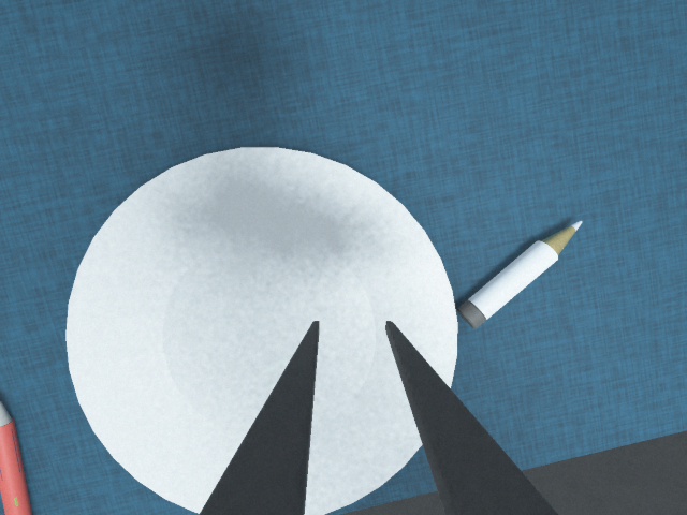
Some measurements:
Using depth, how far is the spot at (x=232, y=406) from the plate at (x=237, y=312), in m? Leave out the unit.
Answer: 0.069
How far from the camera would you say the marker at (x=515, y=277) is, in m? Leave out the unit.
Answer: 0.233
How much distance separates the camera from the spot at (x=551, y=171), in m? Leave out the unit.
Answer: 0.245
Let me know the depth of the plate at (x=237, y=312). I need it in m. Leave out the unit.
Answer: 0.240
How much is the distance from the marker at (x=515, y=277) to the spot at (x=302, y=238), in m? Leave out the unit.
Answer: 0.150
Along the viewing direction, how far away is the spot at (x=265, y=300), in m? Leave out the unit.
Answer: 0.240
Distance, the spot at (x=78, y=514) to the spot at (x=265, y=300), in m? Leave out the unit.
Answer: 0.215
